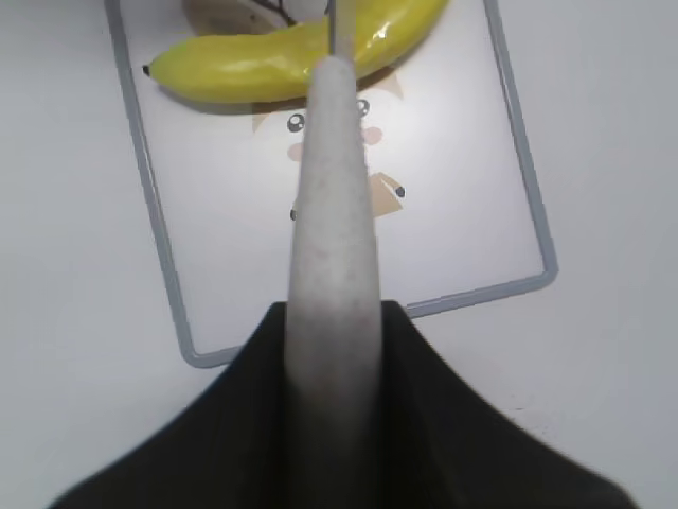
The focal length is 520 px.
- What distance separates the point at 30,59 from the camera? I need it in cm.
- I'd estimate 31.2 centimetres.
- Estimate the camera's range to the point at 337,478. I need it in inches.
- That's 3.4 inches.
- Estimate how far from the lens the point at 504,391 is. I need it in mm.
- Close to 301 millimetres.
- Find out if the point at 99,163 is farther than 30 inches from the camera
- no
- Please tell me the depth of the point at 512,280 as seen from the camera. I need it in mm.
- It's 296 millimetres away.
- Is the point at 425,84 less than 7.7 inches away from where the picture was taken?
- no
